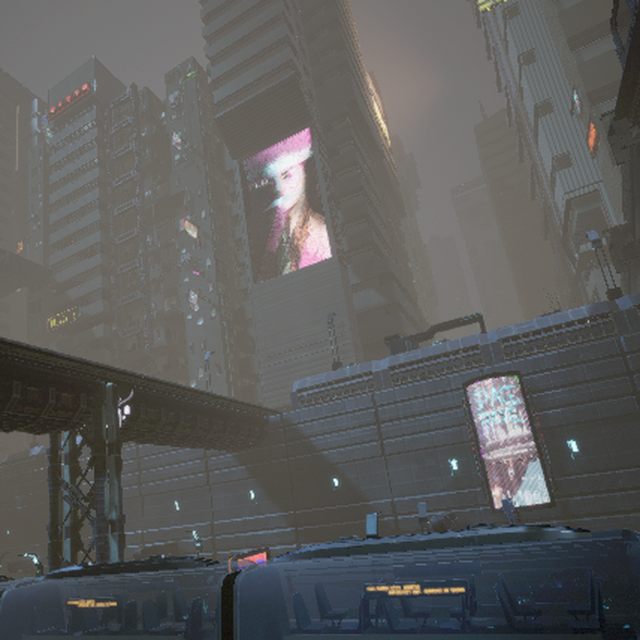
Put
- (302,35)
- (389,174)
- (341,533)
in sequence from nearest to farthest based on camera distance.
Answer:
(341,533)
(302,35)
(389,174)

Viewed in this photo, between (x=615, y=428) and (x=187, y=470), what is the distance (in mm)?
24490

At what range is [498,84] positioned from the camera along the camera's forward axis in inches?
2944

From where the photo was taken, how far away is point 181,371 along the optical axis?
52.8 meters

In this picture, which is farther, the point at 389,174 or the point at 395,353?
the point at 389,174

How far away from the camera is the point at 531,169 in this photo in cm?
6306

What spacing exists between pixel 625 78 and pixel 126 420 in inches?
968

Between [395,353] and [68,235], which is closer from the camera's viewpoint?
[395,353]

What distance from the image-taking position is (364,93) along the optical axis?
198 ft

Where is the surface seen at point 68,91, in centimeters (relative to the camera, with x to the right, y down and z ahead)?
(-3473, -3082, 6665)

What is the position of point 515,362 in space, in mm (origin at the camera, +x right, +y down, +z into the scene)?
(9796, 2331, 25431)

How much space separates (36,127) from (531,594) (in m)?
92.0

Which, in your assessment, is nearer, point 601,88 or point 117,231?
point 601,88

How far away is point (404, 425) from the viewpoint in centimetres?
2652

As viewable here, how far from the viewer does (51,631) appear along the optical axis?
11719mm

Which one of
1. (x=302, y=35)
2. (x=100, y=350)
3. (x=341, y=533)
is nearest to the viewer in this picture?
(x=341, y=533)

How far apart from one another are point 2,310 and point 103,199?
2686 centimetres

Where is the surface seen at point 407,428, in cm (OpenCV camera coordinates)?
(472, 607, 2641)

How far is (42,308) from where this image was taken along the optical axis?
59064mm

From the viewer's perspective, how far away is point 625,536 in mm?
21611

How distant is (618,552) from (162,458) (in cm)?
2657

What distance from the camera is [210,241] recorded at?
5290 centimetres

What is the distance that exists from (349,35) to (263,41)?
15428mm
